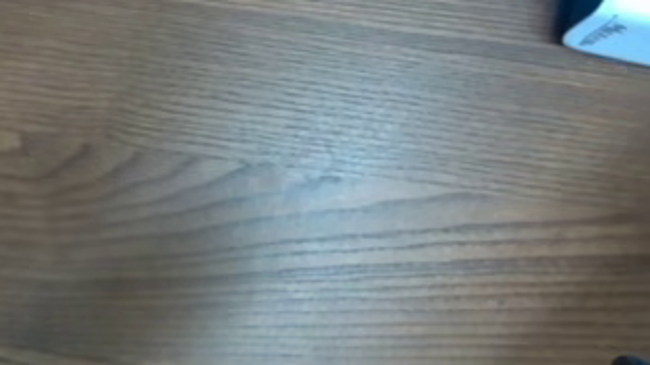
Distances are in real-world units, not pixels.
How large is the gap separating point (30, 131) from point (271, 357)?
0.194 meters

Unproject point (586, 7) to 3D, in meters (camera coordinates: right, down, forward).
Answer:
(0.145, -0.099, 0.398)

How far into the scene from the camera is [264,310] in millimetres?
397

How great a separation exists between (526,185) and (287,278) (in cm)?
15.5

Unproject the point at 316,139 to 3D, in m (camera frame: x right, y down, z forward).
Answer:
(-0.006, -0.026, 0.405)

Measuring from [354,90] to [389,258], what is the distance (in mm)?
102

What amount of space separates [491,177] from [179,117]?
0.190 metres

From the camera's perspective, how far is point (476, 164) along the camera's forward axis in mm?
421

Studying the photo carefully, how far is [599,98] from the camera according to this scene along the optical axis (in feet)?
1.430

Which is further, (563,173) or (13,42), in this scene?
(563,173)

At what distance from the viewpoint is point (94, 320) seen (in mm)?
380

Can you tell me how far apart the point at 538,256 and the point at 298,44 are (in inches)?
7.59

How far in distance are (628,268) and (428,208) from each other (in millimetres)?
128

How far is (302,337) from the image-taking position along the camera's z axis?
40.1cm

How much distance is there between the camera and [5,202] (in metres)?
0.372

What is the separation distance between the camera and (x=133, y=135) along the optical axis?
15.17 inches

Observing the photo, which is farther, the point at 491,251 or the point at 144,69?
the point at 491,251

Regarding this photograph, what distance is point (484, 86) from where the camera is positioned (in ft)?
1.389

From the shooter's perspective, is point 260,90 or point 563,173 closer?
point 260,90

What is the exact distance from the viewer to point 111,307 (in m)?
0.381

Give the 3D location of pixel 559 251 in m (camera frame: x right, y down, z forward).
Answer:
(0.139, 0.041, 0.429)
